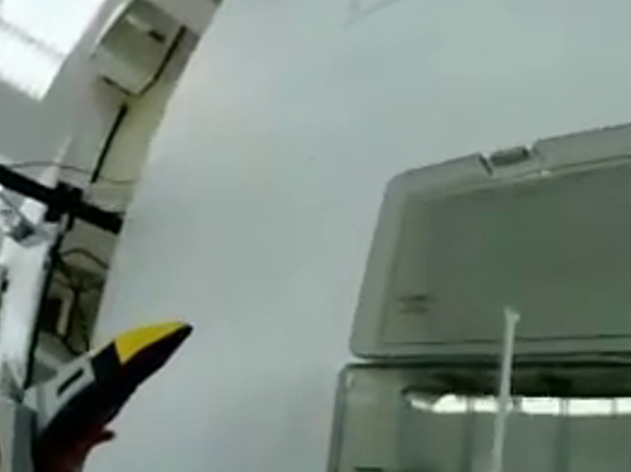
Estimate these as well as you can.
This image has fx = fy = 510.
Tell me which of the point at (600, 410) and the point at (372, 13) sits nearer to the lens.
=> the point at (600, 410)
Say which is more distant from the camera: the point at (311, 189) or the point at (617, 203).
=> the point at (311, 189)
What depth does the camera see the point at (278, 42) at? Use m.
=> ~0.661 meters
What's the straight distance from the point at (311, 189) over to the point at (307, 71)? Use m.
=> ~0.179 meters
In this picture, how far from the camera is the point at (227, 208)? Use m.
=> ~0.547 meters
Say the depth of the point at (307, 71). Use m.
=> ~0.550 meters
